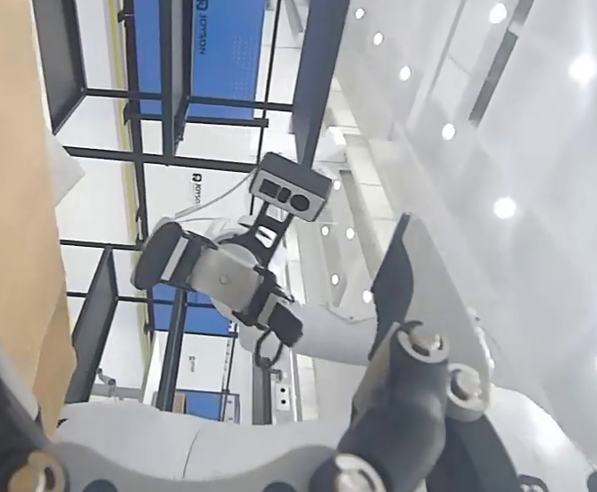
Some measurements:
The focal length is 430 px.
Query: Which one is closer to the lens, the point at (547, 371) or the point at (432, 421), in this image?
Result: That would be the point at (432, 421).
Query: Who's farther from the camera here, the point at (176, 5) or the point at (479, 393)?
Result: The point at (176, 5) is the more distant one.
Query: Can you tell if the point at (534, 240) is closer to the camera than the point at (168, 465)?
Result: no
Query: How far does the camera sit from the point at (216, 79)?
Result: Roughly 301.4 centimetres from the viewpoint.
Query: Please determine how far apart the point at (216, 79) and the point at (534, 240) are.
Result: That's roughly 354.0 centimetres.
